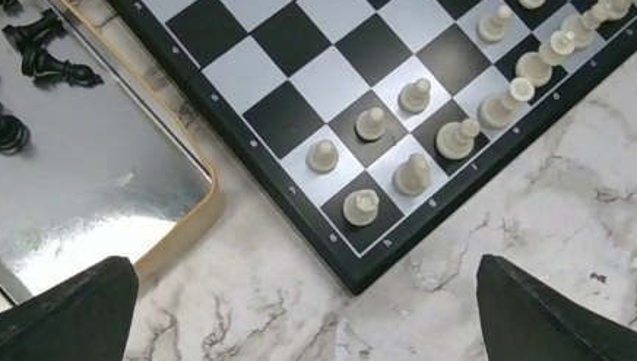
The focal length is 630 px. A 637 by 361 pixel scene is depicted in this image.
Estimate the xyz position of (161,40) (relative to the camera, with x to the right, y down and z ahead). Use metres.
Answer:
(-0.082, -0.074, 0.335)

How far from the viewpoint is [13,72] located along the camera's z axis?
340 mm

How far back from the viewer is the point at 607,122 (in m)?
0.36

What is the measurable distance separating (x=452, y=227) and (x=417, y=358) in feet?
0.24

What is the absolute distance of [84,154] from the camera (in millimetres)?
334

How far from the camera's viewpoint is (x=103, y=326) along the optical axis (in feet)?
0.42

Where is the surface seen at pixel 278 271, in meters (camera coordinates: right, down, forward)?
(-0.021, 0.047, 0.331)

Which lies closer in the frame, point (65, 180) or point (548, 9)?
point (65, 180)

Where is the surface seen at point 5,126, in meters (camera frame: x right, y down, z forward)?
(-0.155, -0.027, 0.317)

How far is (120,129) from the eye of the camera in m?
0.34

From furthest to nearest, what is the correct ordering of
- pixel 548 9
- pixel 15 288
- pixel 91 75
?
pixel 548 9
pixel 91 75
pixel 15 288

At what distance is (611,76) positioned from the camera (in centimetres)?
37.2

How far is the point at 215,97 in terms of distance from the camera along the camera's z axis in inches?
13.03

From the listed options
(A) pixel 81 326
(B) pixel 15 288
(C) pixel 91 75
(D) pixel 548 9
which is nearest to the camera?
(A) pixel 81 326

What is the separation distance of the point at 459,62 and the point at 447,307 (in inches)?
5.26

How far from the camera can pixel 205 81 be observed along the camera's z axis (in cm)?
33.2

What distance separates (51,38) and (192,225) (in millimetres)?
136

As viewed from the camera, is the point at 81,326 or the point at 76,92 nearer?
the point at 81,326

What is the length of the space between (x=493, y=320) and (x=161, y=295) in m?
0.23

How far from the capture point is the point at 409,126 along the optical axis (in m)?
0.34

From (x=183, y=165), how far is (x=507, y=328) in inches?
9.51

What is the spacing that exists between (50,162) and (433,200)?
0.656 feet
